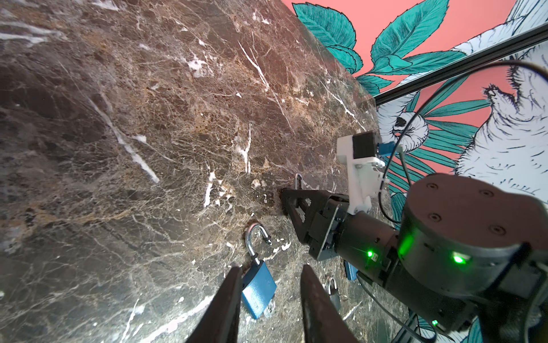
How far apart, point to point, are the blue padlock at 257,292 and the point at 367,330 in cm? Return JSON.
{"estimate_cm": 34.6}
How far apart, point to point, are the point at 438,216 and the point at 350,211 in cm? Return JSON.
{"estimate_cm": 10.3}
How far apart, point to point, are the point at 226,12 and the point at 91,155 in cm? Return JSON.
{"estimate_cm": 26.3}
